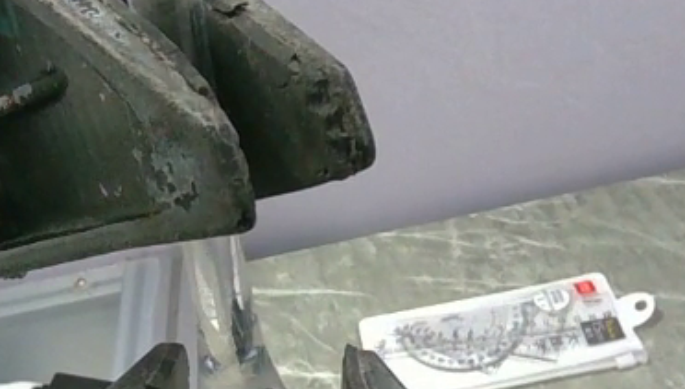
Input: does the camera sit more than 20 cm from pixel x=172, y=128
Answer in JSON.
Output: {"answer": false}
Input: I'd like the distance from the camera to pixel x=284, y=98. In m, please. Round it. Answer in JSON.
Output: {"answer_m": 0.10}
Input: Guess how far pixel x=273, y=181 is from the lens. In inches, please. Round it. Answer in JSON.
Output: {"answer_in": 4}
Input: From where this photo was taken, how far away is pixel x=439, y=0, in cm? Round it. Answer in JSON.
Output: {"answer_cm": 56}
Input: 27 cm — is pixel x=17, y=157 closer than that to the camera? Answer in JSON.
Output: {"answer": true}
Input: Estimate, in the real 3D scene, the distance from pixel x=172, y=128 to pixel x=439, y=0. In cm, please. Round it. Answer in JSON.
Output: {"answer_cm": 49}
